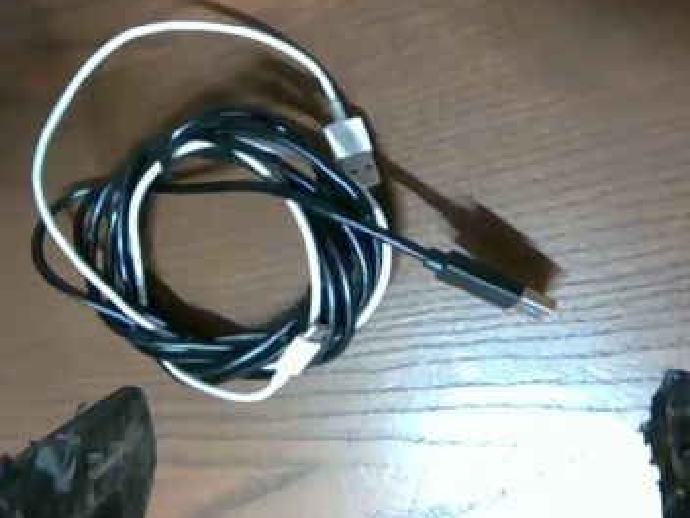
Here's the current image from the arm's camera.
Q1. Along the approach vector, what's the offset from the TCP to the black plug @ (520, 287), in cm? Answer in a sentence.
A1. In the pointing direction, the distance still to close between the jaws and the black plug @ (520, 287) is 11.3 cm.

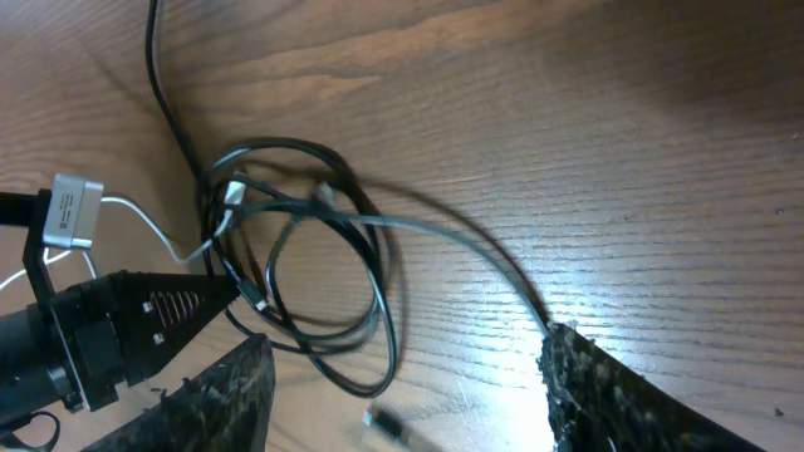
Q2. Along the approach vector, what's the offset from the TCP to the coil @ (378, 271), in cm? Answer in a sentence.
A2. In the pointing direction, the distance still to close between the jaws and the coil @ (378, 271) is 13.3 cm.

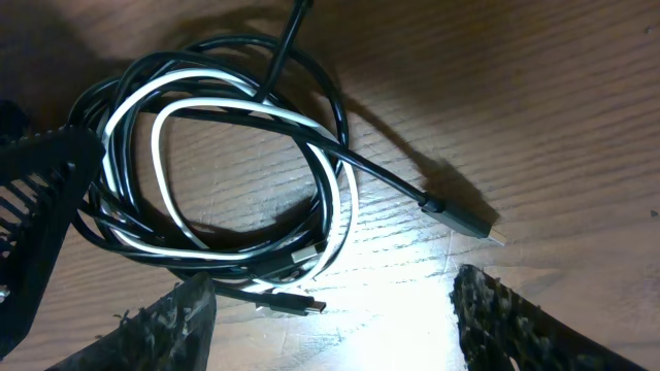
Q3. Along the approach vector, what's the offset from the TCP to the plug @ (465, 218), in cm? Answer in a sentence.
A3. In the pointing direction, the distance still to close between the jaws and the plug @ (465, 218) is 5.8 cm.

